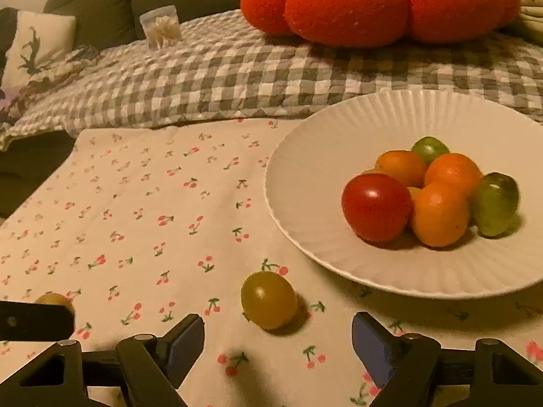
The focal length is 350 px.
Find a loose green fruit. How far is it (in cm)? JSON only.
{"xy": [268, 299], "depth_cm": 17.7}
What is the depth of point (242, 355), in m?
0.178
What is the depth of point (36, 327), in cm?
12.7
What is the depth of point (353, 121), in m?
0.269
